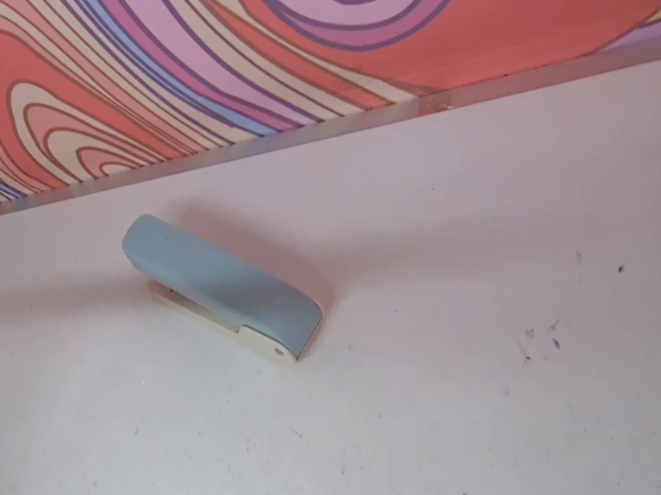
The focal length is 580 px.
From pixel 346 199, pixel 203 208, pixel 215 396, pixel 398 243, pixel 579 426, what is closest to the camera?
pixel 579 426

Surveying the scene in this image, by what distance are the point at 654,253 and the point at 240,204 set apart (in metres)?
0.280

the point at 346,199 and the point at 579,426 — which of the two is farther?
the point at 346,199

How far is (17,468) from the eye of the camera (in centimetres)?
40.2

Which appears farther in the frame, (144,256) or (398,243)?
(398,243)

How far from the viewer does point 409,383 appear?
374 millimetres

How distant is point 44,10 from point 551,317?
0.423 m

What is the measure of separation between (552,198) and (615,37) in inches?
5.58

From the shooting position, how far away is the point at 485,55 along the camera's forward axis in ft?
1.639

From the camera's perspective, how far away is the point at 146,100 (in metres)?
0.518

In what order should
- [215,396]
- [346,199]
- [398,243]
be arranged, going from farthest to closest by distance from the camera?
[346,199] > [398,243] > [215,396]

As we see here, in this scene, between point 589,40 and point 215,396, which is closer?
point 215,396

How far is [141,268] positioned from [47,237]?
0.627ft

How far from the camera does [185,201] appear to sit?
510 millimetres

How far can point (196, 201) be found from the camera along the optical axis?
1.660 ft

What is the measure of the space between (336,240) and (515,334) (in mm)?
137

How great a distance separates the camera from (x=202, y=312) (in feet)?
1.389

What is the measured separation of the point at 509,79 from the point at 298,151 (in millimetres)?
163

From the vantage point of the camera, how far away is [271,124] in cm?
54.0

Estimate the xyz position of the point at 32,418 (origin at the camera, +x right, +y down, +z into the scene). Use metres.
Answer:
(-0.245, 0.131, 0.425)

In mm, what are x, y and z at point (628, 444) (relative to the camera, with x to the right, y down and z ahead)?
(147, 97, 331)

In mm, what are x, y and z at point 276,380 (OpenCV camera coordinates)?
(-40, 86, 394)

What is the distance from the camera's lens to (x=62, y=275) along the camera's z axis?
0.502 meters
